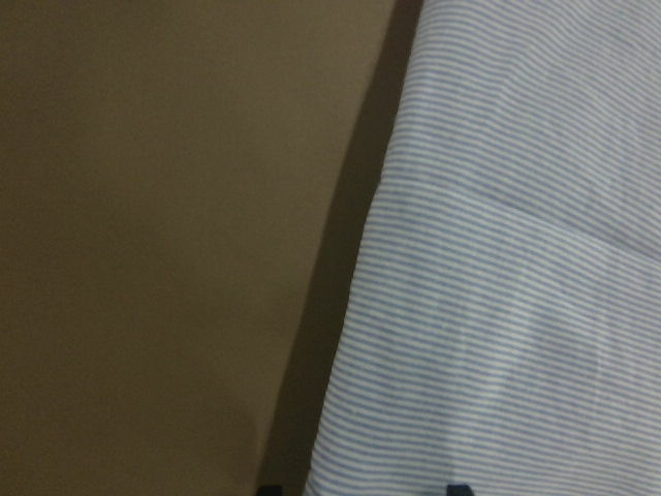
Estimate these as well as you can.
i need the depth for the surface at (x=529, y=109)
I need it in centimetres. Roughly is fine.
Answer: 17 centimetres
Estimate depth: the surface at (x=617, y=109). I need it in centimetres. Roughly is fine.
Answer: 18 centimetres
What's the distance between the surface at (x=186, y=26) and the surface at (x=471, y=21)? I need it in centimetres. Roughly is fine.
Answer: 10 centimetres
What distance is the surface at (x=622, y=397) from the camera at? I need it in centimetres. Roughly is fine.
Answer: 18 centimetres
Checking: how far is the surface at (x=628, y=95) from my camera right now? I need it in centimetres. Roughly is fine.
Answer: 19 centimetres
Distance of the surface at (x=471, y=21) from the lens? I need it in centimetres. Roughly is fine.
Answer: 17 centimetres
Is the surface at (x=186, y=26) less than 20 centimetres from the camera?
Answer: yes
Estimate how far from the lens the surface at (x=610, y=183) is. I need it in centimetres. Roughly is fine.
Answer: 18 centimetres
